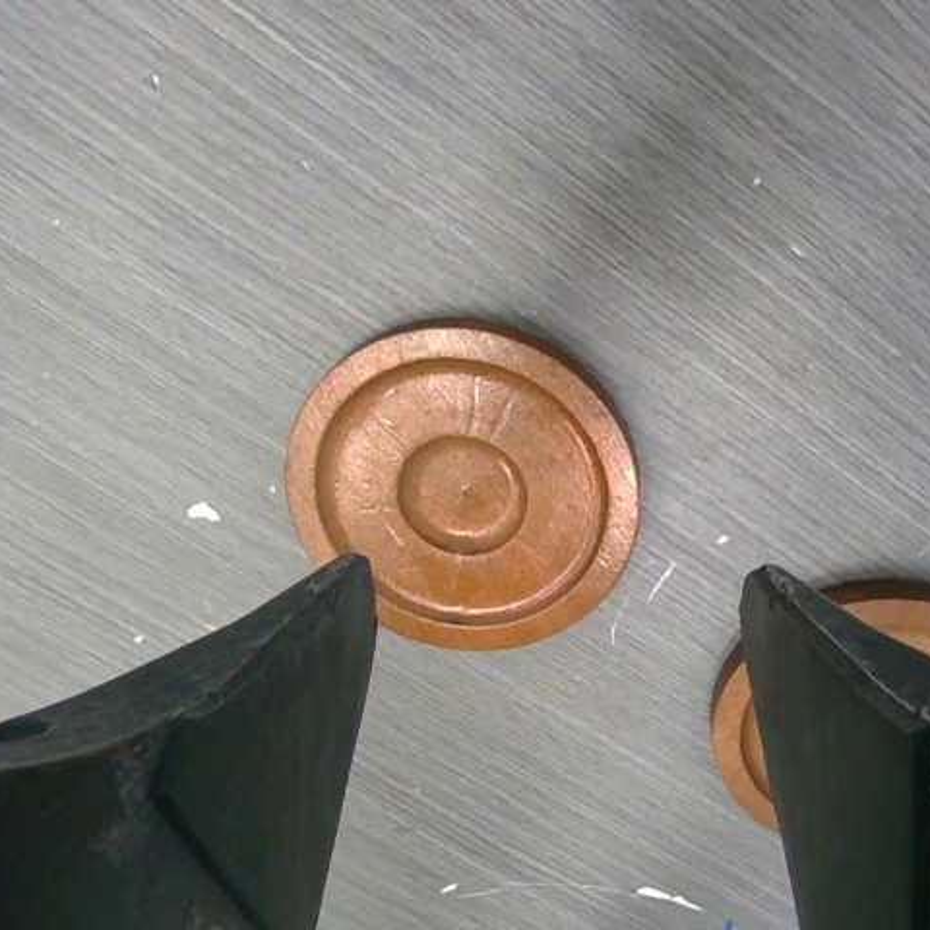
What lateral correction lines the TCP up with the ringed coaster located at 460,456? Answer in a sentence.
The left/right displacement of the ringed coaster located at 460,456 relative to the tool tip is 1.2 in to the left.

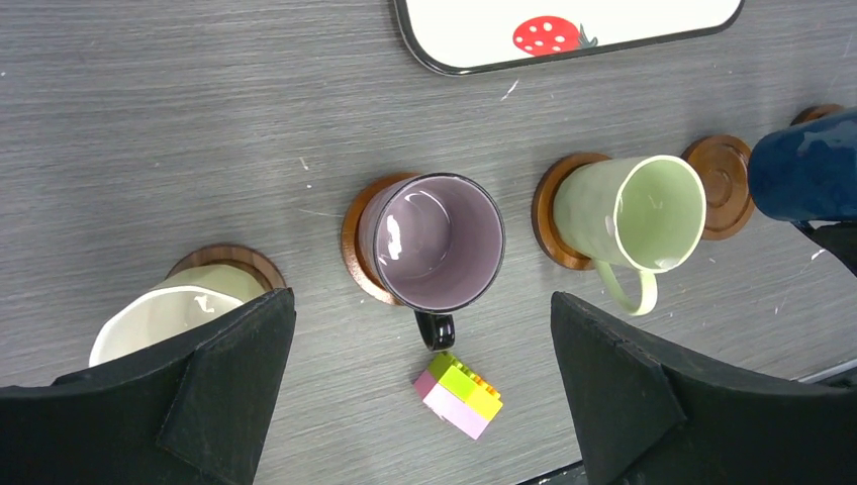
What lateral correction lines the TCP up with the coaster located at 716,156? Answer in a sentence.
The left/right displacement of the coaster located at 716,156 relative to the tool tip is 11.7 in to the right.

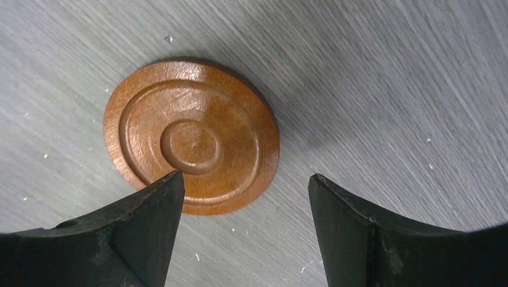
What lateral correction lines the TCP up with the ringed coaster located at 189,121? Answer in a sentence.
The left/right displacement of the ringed coaster located at 189,121 relative to the tool tip is 1.3 in to the left.

